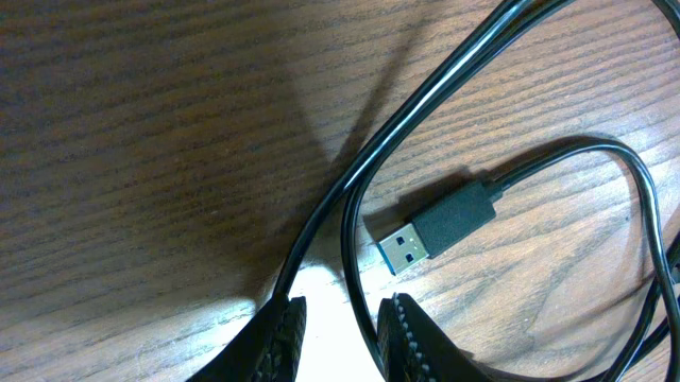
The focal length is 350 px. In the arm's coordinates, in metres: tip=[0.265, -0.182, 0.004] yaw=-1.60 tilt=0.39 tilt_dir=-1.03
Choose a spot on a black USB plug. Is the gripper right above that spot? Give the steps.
Black USB plug: at (454, 216)
Going straight down, the gripper lands at: (323, 285)
Error right in the image ≈ 0.041 m
Error up in the image ≈ 0.021 m
Image right, in the arm's axes = (cos(yaw), sin(yaw)) = (cos(-1.60), sin(-1.60)) = (-0.029, -1.000)
Image up, in the arm's axes = (-sin(yaw), cos(yaw)) = (1.000, -0.029)
Move = error right · image right + error up · image up = 0.041 · (-0.029, -1.000) + 0.021 · (1.000, -0.029) = (0.020, -0.042) m
Goal = tip + move = (0.265, -0.182) + (0.020, -0.042) = (0.285, -0.224) m
Length of the move = √(0.020² + (-0.042)²) = 0.047 m
Lined up (within 0.02 m)? 0.047 ≥ 0.02, so no
